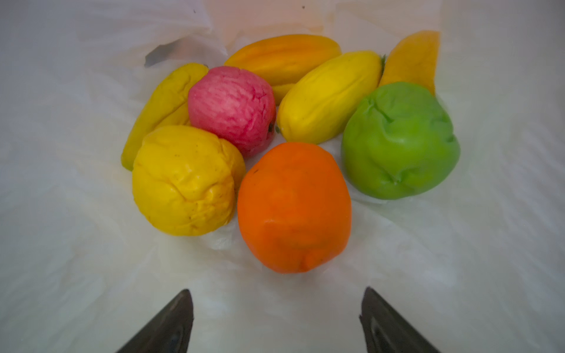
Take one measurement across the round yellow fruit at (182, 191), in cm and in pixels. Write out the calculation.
Actual span ≈ 6.6 cm
Edges: (171, 234), (200, 129)
Span in the image = √((200 - 171)² + (234 - 129)²) = 109 px
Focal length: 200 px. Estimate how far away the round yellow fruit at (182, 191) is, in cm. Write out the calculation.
Depth = focal length × actual span / span in the image = 200 × 6.6 / 109 = 12.1 cm
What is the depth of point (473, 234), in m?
0.148
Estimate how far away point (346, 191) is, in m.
0.117
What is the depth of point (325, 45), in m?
0.185
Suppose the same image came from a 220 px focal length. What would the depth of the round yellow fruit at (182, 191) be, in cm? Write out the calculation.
Depth = focal length × actual span / span in the image = 220 × 6.6 / 109 = 13.3 cm
